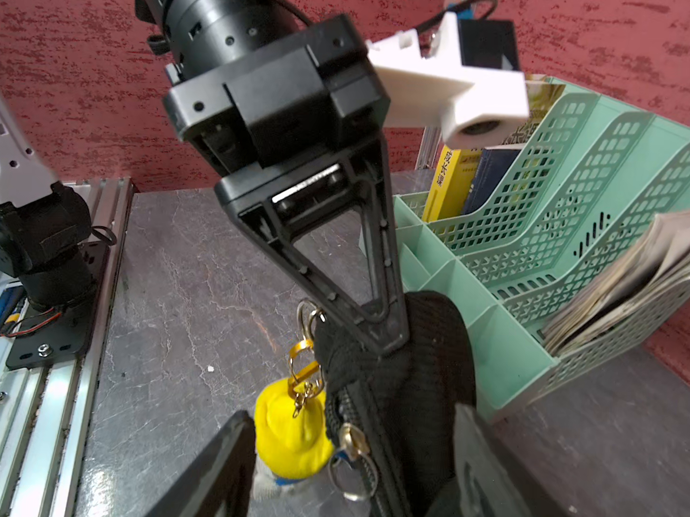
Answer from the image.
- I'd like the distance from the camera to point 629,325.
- 38.6 cm
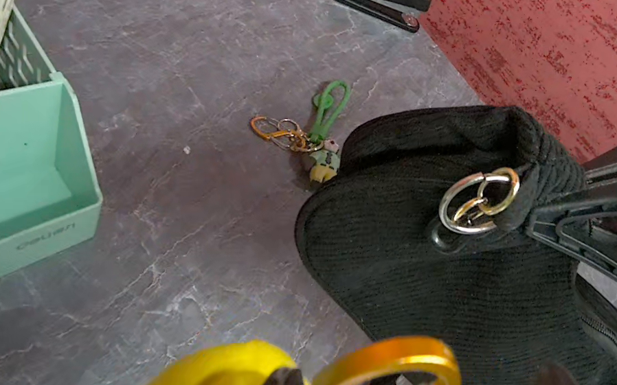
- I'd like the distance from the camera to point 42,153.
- 37.5 cm
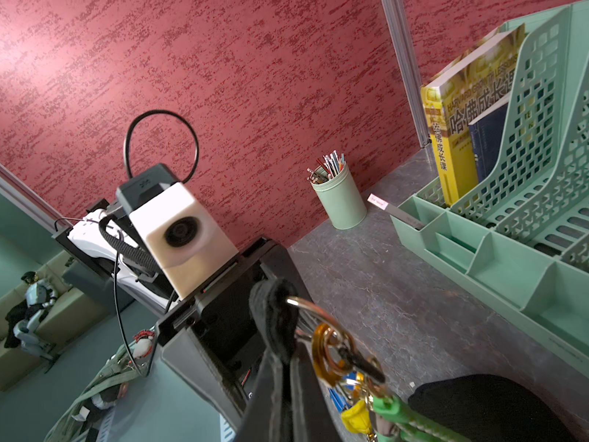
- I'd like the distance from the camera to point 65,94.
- 52.4 cm
